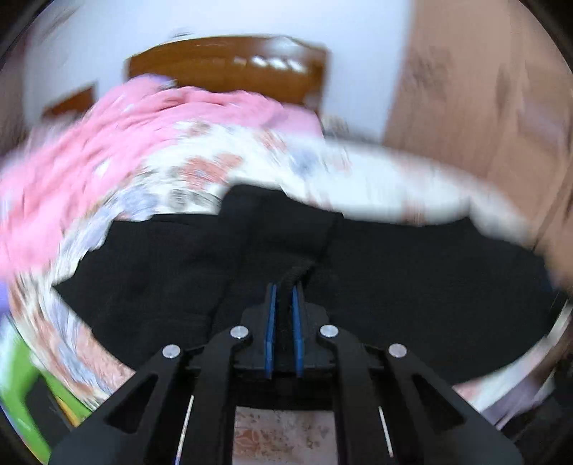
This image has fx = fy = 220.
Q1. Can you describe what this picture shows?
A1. Dark clothing is spread out on a bed with a floral sheet and a pink cloth, with a black gripper in the foreground and a wooden headboard behind.

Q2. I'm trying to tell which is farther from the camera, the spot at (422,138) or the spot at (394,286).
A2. spot at (422,138)

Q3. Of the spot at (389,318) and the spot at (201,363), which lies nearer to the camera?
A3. spot at (201,363)

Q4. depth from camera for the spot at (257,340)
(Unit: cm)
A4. 7.6

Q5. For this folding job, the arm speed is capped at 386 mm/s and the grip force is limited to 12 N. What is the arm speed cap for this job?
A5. The arm speed is capped at 386 mm/s.

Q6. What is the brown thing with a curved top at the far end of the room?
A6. It looks like a wooden headboard.

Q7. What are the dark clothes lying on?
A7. They are lying on a bed with a white floral sheet.

